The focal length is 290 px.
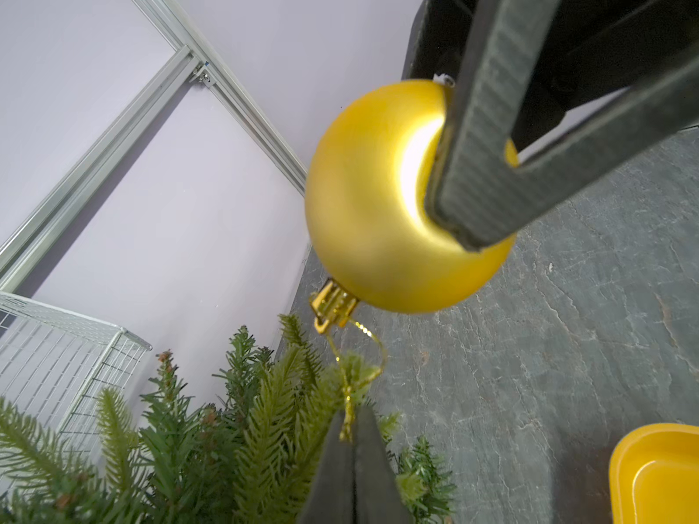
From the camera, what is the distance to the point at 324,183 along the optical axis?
0.066 m

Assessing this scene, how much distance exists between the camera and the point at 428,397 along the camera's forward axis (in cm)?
39.5

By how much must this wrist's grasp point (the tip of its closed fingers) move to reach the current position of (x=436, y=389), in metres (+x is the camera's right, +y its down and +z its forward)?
(0.116, 0.109, 0.300)

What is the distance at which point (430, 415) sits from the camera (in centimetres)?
38.2

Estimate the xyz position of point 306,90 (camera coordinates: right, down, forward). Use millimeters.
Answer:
(-79, -301, 547)

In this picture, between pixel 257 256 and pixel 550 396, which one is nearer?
pixel 550 396

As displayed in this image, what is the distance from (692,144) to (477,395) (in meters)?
0.418

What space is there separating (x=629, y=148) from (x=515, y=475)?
0.370 meters

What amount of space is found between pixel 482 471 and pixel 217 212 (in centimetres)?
54.4

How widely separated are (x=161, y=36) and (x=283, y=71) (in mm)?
204

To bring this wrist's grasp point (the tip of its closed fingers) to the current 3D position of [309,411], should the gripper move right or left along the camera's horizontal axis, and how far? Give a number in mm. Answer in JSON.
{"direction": "left", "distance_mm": 19}

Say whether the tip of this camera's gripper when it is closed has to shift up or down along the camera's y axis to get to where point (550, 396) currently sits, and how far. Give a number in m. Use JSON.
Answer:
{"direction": "down", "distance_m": 0.091}

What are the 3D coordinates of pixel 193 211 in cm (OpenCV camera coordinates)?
(-27.1, -8.3, 50.9)

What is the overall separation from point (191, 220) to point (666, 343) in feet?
2.121

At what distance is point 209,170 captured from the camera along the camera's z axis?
0.541 metres

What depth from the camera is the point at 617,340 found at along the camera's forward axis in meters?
0.324

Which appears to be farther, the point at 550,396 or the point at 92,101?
the point at 92,101

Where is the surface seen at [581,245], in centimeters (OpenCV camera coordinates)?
(30.8, -2.1, 39.3)

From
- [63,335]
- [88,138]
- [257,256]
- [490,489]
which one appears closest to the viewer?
[490,489]

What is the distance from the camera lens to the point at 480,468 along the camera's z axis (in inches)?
12.96

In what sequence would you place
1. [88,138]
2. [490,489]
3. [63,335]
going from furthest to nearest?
[88,138], [63,335], [490,489]

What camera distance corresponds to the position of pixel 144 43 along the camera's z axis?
0.466m

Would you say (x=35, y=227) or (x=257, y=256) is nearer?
(x=35, y=227)

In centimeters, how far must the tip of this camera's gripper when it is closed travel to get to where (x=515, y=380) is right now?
33.6

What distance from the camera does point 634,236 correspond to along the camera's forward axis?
36.6 centimetres

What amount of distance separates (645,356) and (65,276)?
66.9cm

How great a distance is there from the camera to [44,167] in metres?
0.356
